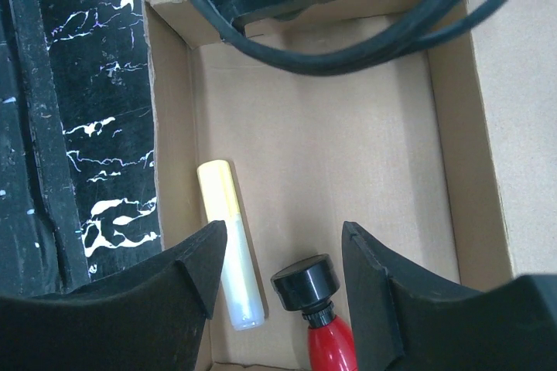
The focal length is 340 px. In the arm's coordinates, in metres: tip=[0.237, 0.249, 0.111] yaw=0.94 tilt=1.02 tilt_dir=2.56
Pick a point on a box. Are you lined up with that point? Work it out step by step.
Box: at (422, 147)
Spot straight below the gripper: (297, 232)
Gap right in the image ~ 0.091 m
Gap up in the image ~ 0.060 m
Image right, in the arm's axes = (cos(yaw), sin(yaw)) = (cos(0.94), sin(0.94)) = (0.590, 0.808)
Image up, in the arm's axes = (-sin(yaw), cos(yaw)) = (-0.808, 0.590)
Move = gap right * image right + gap up * image up = 0.091 * (0.590, 0.808) + 0.060 * (-0.808, 0.590) = (0.005, 0.109) m
New position = tip + move = (0.237, 0.249) + (0.005, 0.109) = (0.242, 0.358) m
Distance to move = sqrt(0.005**2 + 0.109**2) = 0.109 m
Lined up (within 0.02 m)? 0.109 >= 0.02, so no
